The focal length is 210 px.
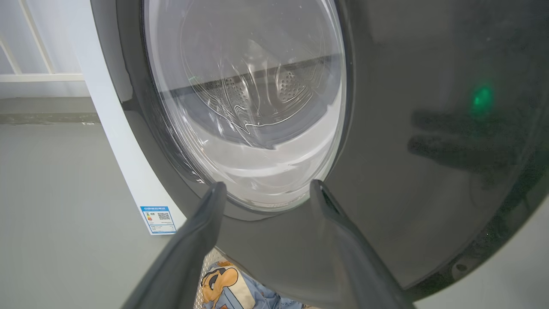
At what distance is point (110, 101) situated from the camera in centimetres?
35.4

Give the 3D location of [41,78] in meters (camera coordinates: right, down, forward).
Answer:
(-1.257, -0.389, 1.065)

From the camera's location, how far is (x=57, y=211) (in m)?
0.622

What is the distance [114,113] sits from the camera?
366 mm

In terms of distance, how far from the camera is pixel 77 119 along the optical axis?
3.672ft

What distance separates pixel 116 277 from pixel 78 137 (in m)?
0.854

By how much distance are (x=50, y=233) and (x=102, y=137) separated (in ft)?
1.850

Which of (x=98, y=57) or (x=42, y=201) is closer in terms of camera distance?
(x=98, y=57)

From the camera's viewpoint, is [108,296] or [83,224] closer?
[108,296]

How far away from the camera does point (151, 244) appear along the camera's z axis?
1.825ft

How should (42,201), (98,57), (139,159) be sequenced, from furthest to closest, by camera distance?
(42,201)
(139,159)
(98,57)

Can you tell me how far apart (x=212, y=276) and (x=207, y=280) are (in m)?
0.013

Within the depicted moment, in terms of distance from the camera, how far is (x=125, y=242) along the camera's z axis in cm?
55.7

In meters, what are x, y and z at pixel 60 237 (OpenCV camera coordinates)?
(-0.590, 0.243, 0.551)

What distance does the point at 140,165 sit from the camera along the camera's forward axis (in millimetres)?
431

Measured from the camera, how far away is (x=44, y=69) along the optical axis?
1038 mm

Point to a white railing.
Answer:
(34, 77)

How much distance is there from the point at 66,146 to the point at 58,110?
357 millimetres

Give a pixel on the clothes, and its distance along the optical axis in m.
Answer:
[223, 283], 0.437 m
